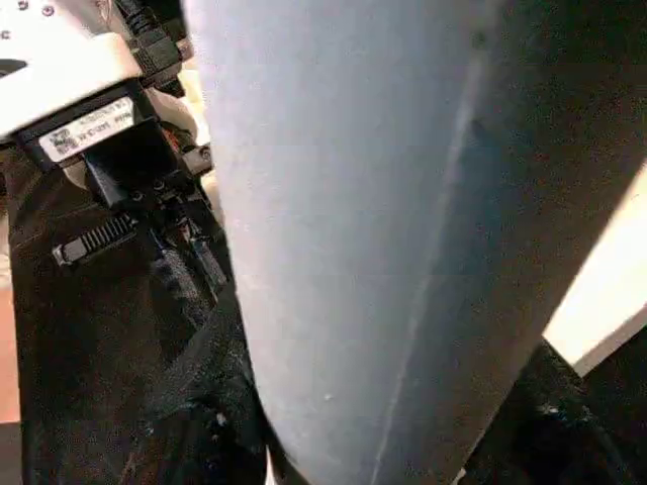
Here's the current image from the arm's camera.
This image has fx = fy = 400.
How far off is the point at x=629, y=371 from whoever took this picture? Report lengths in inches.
8.1 in

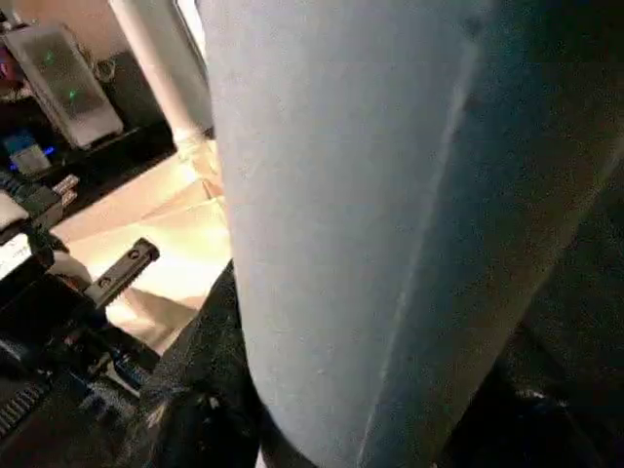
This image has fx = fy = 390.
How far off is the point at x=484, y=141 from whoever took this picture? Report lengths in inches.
1.6 in

